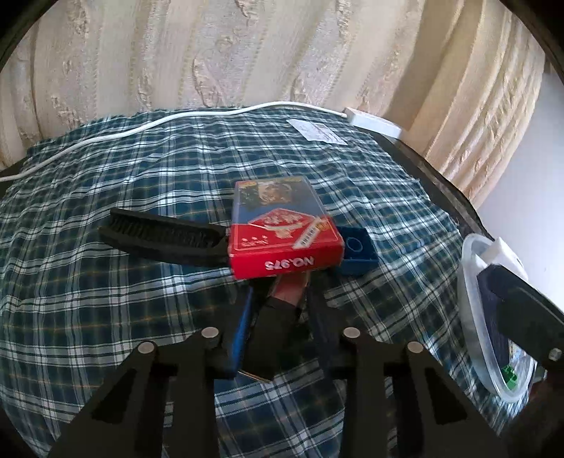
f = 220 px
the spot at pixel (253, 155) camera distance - 9 inches
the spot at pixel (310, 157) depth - 10 inches
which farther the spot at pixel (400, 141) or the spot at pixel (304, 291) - The spot at pixel (400, 141)
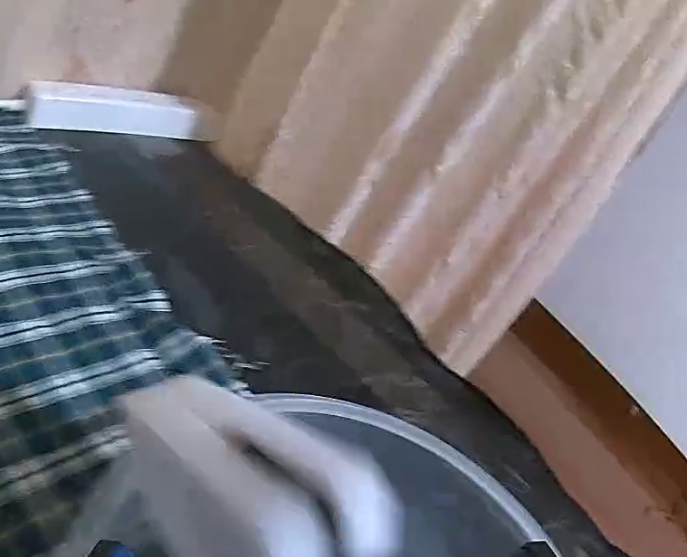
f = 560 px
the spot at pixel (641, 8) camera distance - 33 inches
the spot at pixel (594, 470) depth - 79 inches
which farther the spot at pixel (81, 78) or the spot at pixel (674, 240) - The spot at pixel (674, 240)
